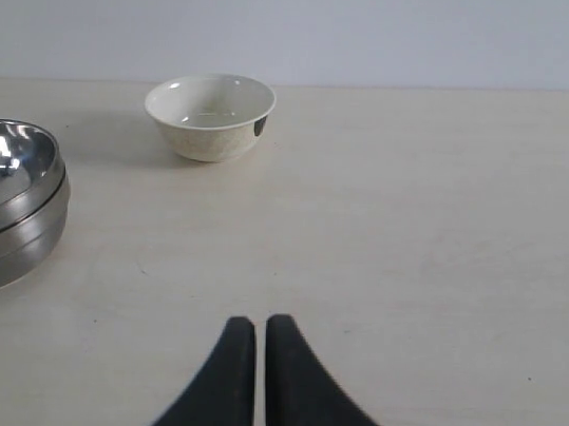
Is the white bowl's width bigger than 20 centimetres? (Y/N) N
Say which is more distant from the camera: the table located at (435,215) or the white bowl. The white bowl
